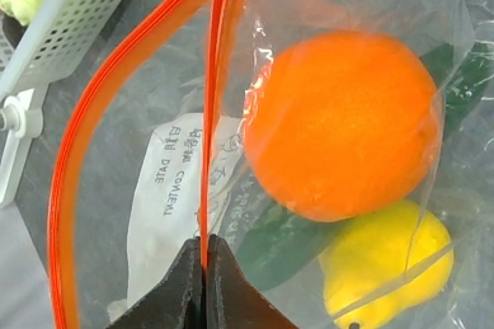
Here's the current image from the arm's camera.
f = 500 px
[request] I'm curious how wide the round orange is. Answer in millimetres. No need to be exact. Format: JSON
[reply] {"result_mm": 83}
[request] Which one is closer to the lens, the round orange or the dark cucumber @ 287,243, in this image? Format: JSON
[reply] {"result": "round orange"}
[request] Length of the straight line joining the dark cucumber @ 287,243 and the round orange @ 344,113 (millimetres)? No need to be exact. Format: JSON
[reply] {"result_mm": 93}
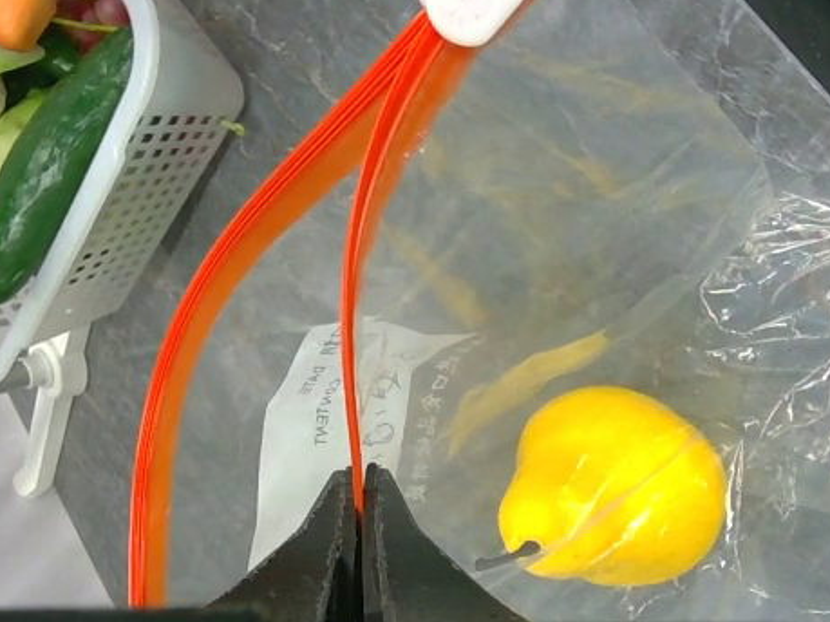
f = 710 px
[request] I'm curious how wide the yellow fruit @ 619,485 is. Answer in millimetres. No need to be exact. Format: JSON
[reply] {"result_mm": 69}
[request] Which one is closer to the lens, the white basket or the yellow fruit @ 619,485, in this image? Format: JSON
[reply] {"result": "yellow fruit"}
[request] Length of the straight line joining the yellow fruit @ 619,485 and the white basket @ 165,134 (millimetres)? No need to be exact. Format: JSON
[reply] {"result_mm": 276}
